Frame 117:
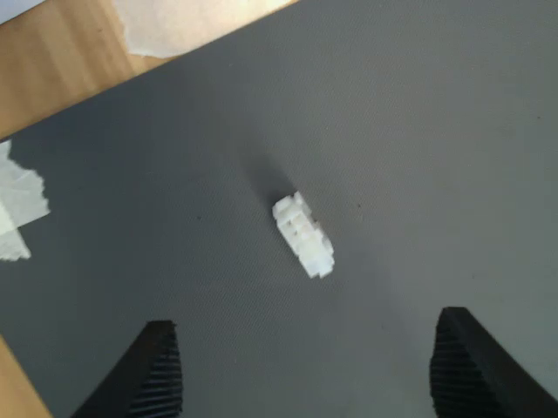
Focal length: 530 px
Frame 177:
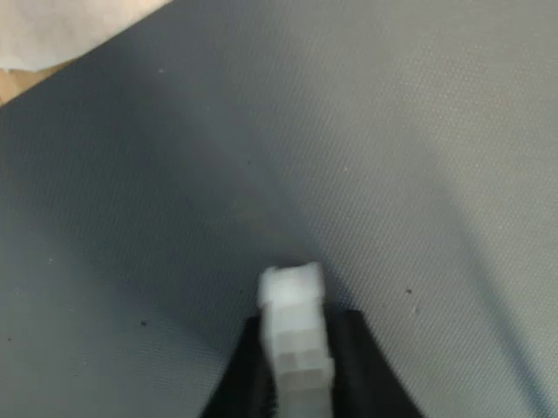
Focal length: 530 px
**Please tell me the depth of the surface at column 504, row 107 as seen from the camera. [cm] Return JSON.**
{"estimate_cm": 10.3}

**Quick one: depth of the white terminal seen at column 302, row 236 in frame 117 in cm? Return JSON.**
{"estimate_cm": 19.1}

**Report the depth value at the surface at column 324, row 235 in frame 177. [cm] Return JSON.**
{"estimate_cm": 11.3}

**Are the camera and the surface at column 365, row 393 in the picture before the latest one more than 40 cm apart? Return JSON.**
{"estimate": false}

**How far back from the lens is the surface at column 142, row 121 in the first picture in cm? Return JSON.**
{"estimate_cm": 19.1}

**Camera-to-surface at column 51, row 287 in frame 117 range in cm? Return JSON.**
{"estimate_cm": 20.6}

